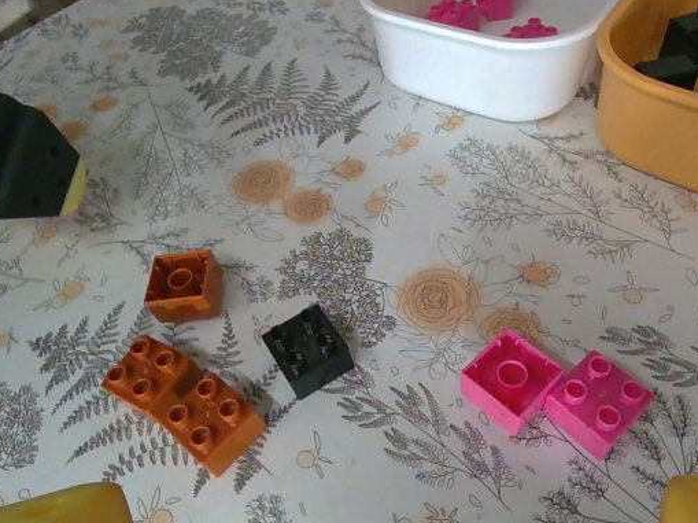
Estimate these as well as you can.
Compared with the spot now at the image centre, does the white tray seen at column 512, row 80 slip out of the picture earlier or later when the camera turns left?
earlier
Would turning the camera right swing it away from or toward the white tray seen at column 512, row 80?
toward
